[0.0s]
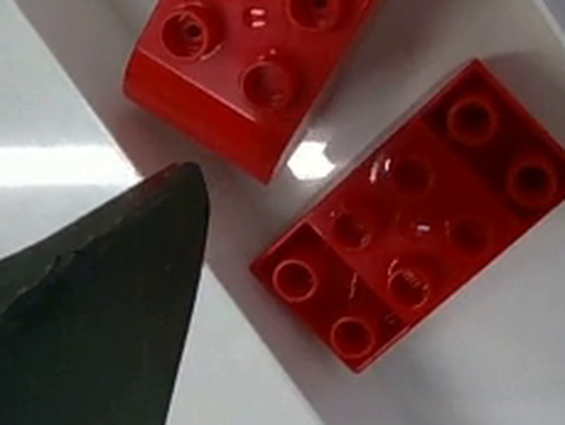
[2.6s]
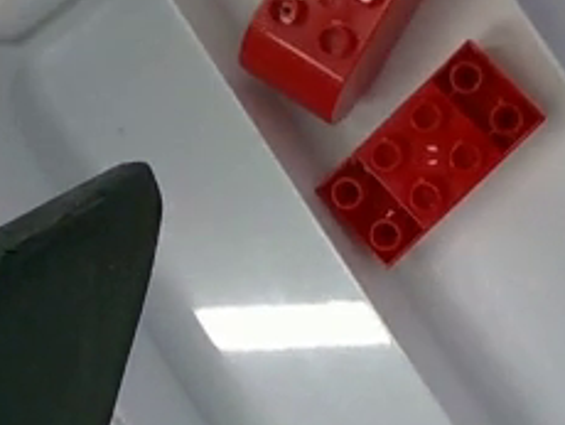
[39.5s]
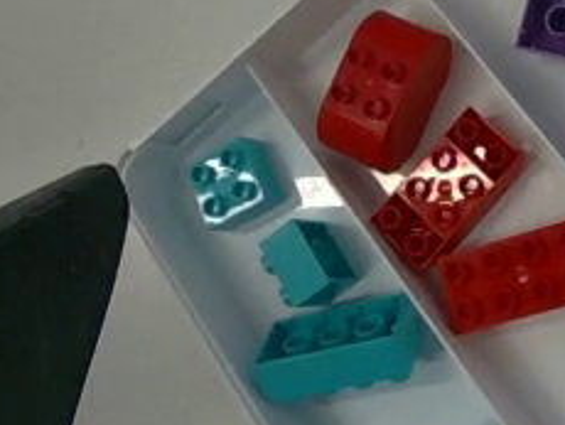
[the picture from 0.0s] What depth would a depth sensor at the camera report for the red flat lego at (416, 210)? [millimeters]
185
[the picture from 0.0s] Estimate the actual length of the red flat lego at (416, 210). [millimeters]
61
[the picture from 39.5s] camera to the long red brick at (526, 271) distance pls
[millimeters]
373
